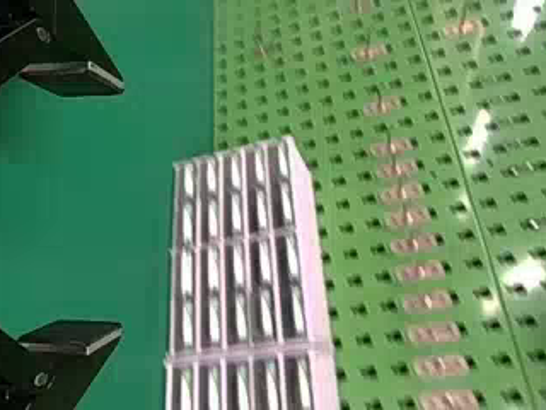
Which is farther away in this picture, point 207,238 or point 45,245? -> Point 207,238.
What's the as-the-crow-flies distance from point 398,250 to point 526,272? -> That's roughly 0.199 meters.
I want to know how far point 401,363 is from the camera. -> Roughly 0.570 meters.
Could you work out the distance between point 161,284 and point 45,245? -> Straight line: 0.209 meters.
